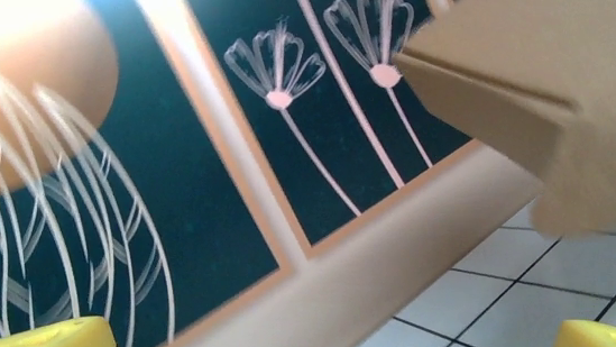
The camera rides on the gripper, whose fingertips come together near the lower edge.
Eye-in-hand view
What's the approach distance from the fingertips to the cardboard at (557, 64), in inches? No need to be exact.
Along where the gripper points, the separation between its tips and the cardboard at (557, 64) is 4 inches.

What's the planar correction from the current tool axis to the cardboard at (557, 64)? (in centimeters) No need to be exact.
The in-plane displacement from the gripper axis to the cardboard at (557, 64) amounts to 9 centimeters to the right and 4 centimeters up.

